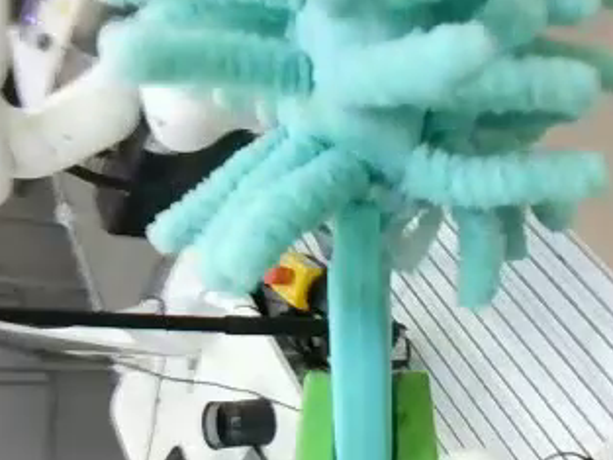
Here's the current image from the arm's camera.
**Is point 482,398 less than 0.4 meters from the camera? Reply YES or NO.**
NO

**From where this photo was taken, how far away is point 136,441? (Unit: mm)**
1536

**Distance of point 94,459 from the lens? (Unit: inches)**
143.3

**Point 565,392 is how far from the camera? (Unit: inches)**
33.3

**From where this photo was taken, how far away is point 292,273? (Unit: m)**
1.222

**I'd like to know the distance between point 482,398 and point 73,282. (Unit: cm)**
385.5

